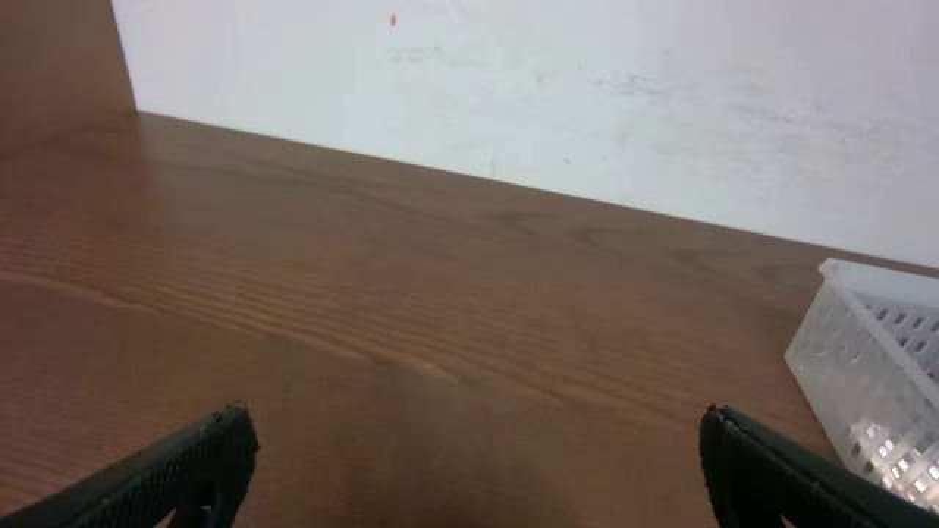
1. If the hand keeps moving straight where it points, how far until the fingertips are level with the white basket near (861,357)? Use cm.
About 17.1 cm, forward only.
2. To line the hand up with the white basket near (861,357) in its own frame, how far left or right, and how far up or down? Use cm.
To line the gripper up with the white basket near (861,357) in its own frame, it should move 24.6 cm to the right and 11.1 cm down.
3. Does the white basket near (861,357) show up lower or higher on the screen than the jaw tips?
In the image, the white basket near (861,357) appears higher than the jaw tips.
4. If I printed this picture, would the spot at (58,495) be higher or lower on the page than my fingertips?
In the picture, the spot at (58,495) appears lower than the fingertips.
